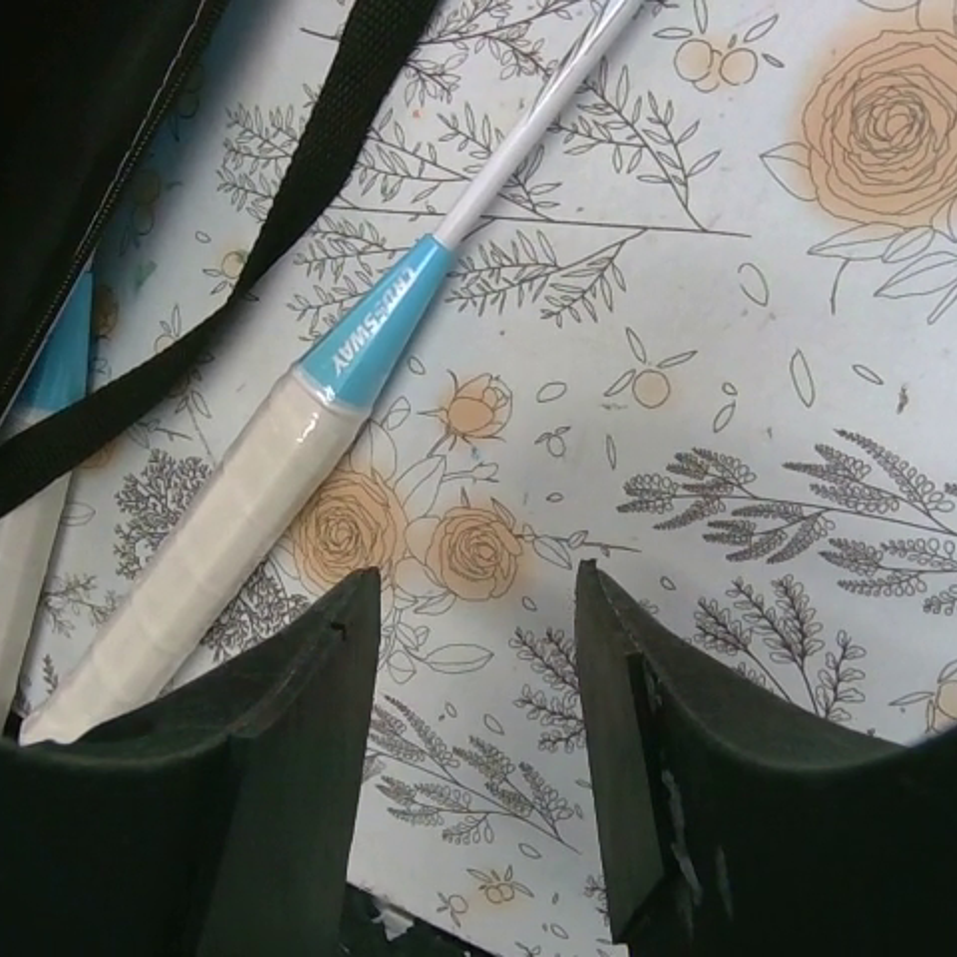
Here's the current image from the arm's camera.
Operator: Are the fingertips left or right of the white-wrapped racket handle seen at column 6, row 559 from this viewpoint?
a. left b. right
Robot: b
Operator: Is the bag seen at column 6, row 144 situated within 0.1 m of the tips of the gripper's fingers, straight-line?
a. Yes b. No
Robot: b
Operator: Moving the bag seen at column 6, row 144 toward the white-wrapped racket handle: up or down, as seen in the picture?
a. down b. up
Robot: a
